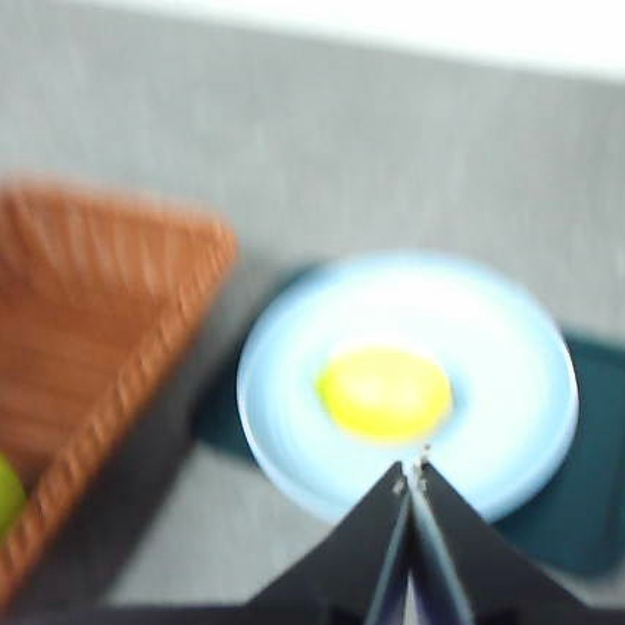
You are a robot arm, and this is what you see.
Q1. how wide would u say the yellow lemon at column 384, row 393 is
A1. around 5.1 centimeters

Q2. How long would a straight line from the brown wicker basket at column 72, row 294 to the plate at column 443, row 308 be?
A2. around 25.2 centimeters

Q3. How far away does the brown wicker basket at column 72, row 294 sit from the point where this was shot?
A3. around 45.4 centimeters

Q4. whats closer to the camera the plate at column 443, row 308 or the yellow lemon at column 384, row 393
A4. the yellow lemon

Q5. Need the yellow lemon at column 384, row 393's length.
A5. around 7.1 centimeters

